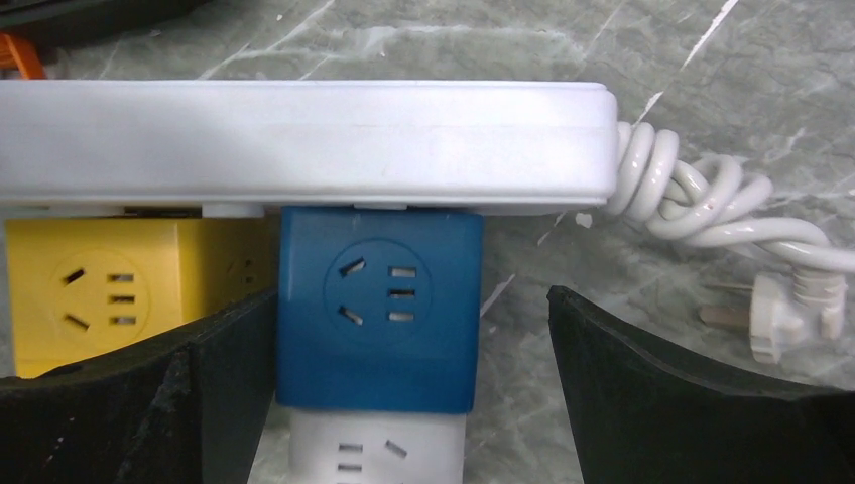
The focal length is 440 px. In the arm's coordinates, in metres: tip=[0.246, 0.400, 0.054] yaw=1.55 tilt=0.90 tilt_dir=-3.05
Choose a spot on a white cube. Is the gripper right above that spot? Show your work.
White cube: at (378, 443)
Spot straight below the gripper: (418, 294)
Error right in the image ≈ -0.008 m
Error up in the image ≈ -0.040 m
Image right, in the arm's axes = (cos(yaw), sin(yaw)) = (cos(1.55), sin(1.55)) = (0.021, 1.000)
Image up, in the arm's axes = (-sin(yaw), cos(yaw)) = (-1.000, 0.021)
Move = error right × image right + error up × image up = -0.008 × (0.021, 1.000) + (-0.040) × (-1.000, 0.021) = (0.040, -0.009) m
Target = tip + move = (0.246, 0.400) + (0.040, -0.009) = (0.286, 0.391) m
Length of the move = √(0.040² + (-0.009)²) = 0.041 m
Lined up (within 0.02 m)? 0.041 ≥ 0.02, so no
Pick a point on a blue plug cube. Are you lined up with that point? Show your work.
Blue plug cube: at (378, 307)
Spot straight below the gripper: (418, 294)
Error right in the image ≈ -0.006 m
Error up in the image ≈ 0.000 m
Image right, in the arm's axes = (cos(yaw), sin(yaw)) = (cos(1.55), sin(1.55)) = (0.021, 1.000)
Image up, in the arm's axes = (-sin(yaw), cos(yaw)) = (-1.000, 0.021)
Move = error right × image right + error up × image up = -0.006 × (0.021, 1.000) + 0.000 × (-1.000, 0.021) = (0.000, -0.006) m
Target = tip + move = (0.246, 0.400) + (0.000, -0.006) = (0.246, 0.394) m
Length of the move = √(0.000² + (-0.006)²) = 0.006 m
Lined up (within 0.02 m)? 0.006 < 0.02, so yes
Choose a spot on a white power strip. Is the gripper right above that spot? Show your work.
White power strip: at (301, 141)
Spot straight below the gripper: (418, 294)
Error right in the image ≈ -0.022 m
Error up in the image ≈ 0.043 m
Image right, in the arm's axes = (cos(yaw), sin(yaw)) = (cos(1.55), sin(1.55)) = (0.021, 1.000)
Image up, in the arm's axes = (-sin(yaw), cos(yaw)) = (-1.000, 0.021)
Move = error right × image right + error up × image up = -0.022 × (0.021, 1.000) + 0.043 × (-1.000, 0.021) = (-0.043, -0.021) m
Target = tip + move = (0.246, 0.400) + (-0.043, -0.021) = (0.203, 0.379) m
Length of the move = √((-0.043)² + (-0.021)²) = 0.048 m
Lined up (within 0.02 m)? 0.048 ≥ 0.02, so no
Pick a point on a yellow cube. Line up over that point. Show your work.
Yellow cube: at (121, 292)
Spot straight below the gripper: (418, 294)
Error right in the image ≈ -0.082 m
Error up in the image ≈ 0.003 m
Image right, in the arm's axes = (cos(yaw), sin(yaw)) = (cos(1.55), sin(1.55)) = (0.021, 1.000)
Image up, in the arm's axes = (-sin(yaw), cos(yaw)) = (-1.000, 0.021)
Move = error right × image right + error up × image up = -0.082 × (0.021, 1.000) + 0.003 × (-1.000, 0.021) = (-0.005, -0.082) m
Target = tip + move = (0.246, 0.400) + (-0.005, -0.082) = (0.241, 0.318) m
Length of the move = √((-0.005)² + (-0.082)²) = 0.082 m
Lined up to begin with (within 0.02 m)? 0.082 ≥ 0.02, so no
